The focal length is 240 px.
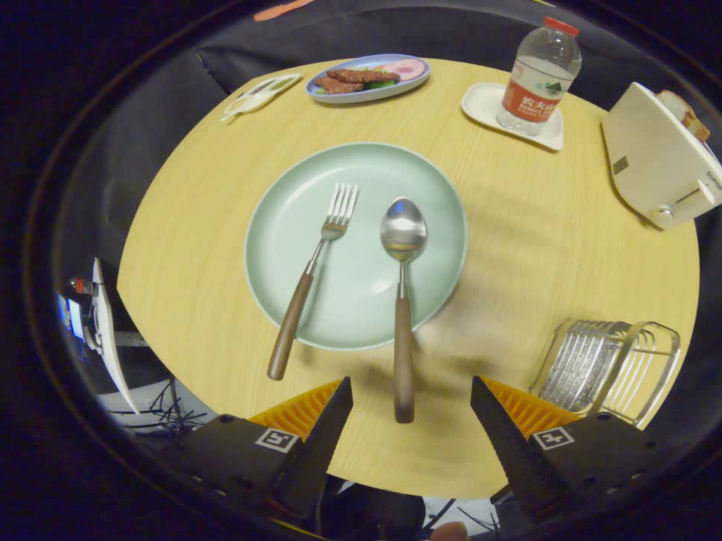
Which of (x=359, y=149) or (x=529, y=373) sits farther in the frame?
(x=359, y=149)

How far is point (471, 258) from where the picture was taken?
0.191 meters

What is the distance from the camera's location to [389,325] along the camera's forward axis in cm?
18.4

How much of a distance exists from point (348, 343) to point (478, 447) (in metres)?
0.176

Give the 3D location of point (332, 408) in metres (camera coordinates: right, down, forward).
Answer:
(-0.019, 0.080, 0.105)

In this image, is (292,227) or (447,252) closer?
(447,252)

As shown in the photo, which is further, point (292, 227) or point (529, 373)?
point (292, 227)

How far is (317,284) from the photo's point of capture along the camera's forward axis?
0.708ft

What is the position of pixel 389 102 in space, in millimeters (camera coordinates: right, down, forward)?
(22, -272, 260)

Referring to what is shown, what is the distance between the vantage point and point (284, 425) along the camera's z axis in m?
0.083

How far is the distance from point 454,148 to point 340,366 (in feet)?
0.909

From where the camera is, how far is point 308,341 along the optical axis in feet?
0.593

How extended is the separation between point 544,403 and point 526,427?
0.026m

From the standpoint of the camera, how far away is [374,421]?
181mm

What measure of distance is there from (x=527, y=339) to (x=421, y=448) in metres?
0.157

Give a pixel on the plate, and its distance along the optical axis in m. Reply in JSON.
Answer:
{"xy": [437, 218], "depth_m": 0.194}

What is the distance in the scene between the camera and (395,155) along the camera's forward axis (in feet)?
0.674

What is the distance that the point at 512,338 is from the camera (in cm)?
16.7
